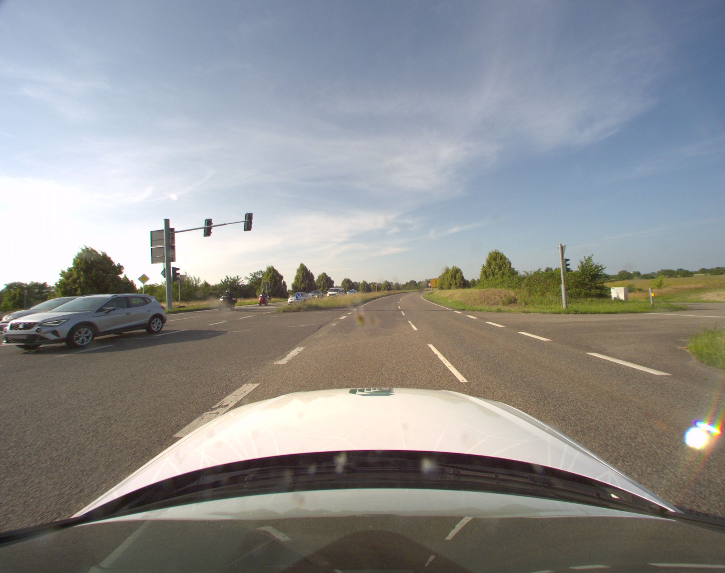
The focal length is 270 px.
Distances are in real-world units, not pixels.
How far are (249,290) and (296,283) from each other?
1242cm

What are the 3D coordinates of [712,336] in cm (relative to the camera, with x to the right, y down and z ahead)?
(868, 129, 684)

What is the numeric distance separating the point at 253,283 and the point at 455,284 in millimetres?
51349

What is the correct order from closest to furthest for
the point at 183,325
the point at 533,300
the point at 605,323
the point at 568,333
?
the point at 568,333, the point at 605,323, the point at 183,325, the point at 533,300

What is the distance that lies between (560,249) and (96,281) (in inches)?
1736

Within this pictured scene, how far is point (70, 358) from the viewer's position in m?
6.68

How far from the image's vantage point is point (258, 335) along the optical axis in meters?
9.47

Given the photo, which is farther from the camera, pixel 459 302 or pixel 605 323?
pixel 459 302

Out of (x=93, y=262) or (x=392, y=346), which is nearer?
(x=392, y=346)

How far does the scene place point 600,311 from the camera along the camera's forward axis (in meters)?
15.3

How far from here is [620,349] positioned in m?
6.68

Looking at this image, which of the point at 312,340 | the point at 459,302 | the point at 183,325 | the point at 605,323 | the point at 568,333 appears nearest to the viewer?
the point at 312,340

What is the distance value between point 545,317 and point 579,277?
1114 centimetres

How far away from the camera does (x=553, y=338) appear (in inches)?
331

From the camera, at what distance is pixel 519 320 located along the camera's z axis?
12.8 metres

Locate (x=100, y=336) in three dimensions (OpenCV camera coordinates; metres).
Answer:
(-8.34, 1.59, 8.48)

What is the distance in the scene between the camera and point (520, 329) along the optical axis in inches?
405

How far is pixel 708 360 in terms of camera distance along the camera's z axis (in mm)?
5266

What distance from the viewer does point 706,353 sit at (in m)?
5.38

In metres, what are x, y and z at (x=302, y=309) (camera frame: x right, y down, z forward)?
(-4.81, 1.82, 20.07)

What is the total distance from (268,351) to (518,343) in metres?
6.77

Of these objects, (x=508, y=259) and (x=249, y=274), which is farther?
(x=249, y=274)

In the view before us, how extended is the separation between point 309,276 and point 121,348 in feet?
226
